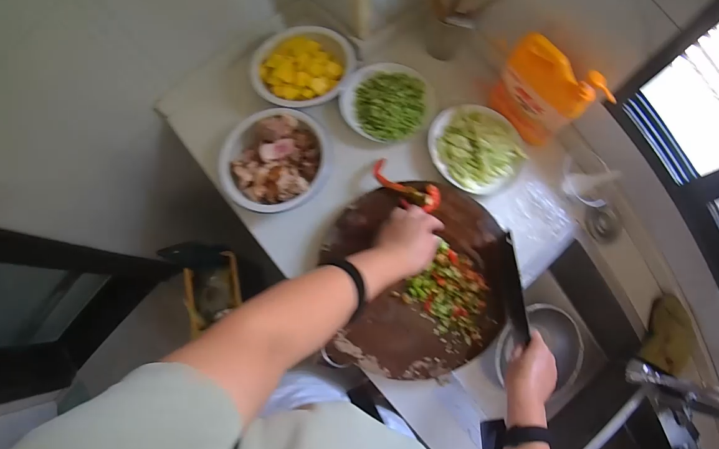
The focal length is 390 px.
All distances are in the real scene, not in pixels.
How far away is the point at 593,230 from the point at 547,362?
330 mm

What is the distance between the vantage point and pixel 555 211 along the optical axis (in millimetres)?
673

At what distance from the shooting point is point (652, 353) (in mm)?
555

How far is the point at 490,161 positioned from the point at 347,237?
0.289 metres

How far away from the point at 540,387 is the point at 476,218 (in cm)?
30.2

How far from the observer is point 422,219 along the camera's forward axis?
1.893 feet

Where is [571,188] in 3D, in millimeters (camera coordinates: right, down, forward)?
(385, -76, 623)

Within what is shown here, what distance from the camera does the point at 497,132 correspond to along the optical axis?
2.163 ft

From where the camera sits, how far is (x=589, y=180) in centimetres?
64.4

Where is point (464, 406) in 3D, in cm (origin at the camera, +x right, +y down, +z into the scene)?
(19.2, 31.9, 61.1)

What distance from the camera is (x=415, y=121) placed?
2.262 feet

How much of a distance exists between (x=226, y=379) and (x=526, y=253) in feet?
1.798

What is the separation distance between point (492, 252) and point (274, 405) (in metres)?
0.428

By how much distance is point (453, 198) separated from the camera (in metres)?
0.642

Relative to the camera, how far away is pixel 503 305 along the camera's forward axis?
1.989 feet

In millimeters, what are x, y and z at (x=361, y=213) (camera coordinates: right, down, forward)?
(3, -18, 640)

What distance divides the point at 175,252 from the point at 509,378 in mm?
854

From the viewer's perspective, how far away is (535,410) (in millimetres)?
419
